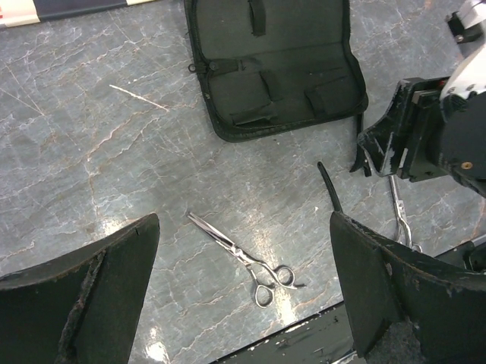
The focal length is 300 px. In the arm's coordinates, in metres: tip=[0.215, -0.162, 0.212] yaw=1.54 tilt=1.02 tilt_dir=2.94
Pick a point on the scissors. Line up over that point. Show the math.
Scissors: pixel (220, 238)
Spot straight below the gripper: (201, 220)
Error right in the picture: about 0.023 m
Error up in the picture: about -0.021 m
Picture right, in the arm's axes = (cos(yaw), sin(yaw)) = (cos(1.54), sin(1.54)) = (0.031, 1.000)
Picture up, in the arm's axes = (-sin(yaw), cos(yaw)) = (-1.000, 0.031)
Move = error right * picture right + error up * picture up = 0.023 * (0.031, 1.000) + (-0.021) * (-1.000, 0.031) = (0.022, 0.022) m
Goal = tip + move = (0.215, -0.162) + (0.022, 0.022) = (0.237, -0.140) m
Length of the move = sqrt(0.022^2 + 0.022^2) = 0.031 m
Lined up before the move (within 0.02 m)? 0.031 >= 0.02, so no
